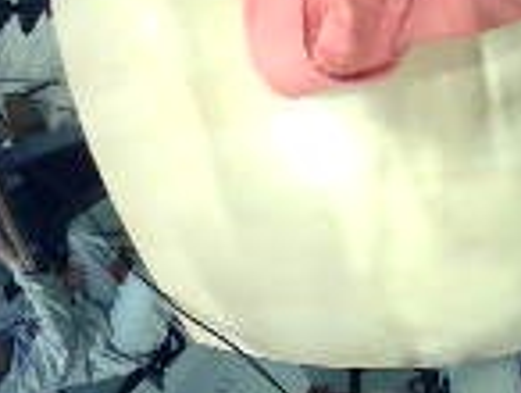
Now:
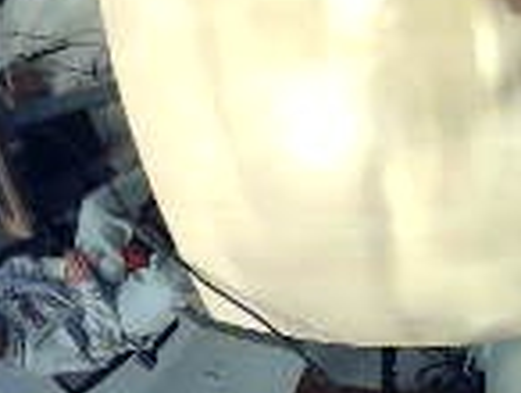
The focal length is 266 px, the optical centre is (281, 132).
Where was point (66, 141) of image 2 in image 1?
[65, 173]
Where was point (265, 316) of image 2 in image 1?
[240, 343]
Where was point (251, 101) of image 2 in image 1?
[189, 160]
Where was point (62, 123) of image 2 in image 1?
[61, 156]
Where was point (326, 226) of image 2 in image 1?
[268, 266]
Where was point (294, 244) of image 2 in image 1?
[245, 280]
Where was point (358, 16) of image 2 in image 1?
[263, 83]
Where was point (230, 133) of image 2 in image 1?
[177, 187]
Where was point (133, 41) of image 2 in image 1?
[94, 104]
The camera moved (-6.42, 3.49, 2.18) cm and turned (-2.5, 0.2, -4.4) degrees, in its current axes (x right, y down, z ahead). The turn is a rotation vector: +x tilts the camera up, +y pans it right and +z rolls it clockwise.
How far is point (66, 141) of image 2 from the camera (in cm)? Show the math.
Same point in image 1: (65, 173)
Lens distortion: too large to triangulate
Depth ≈ 147.5 cm
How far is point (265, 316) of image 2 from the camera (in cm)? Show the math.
Same point in image 1: (240, 343)
Lens distortion: too large to triangulate
Depth ≈ 30.6 cm
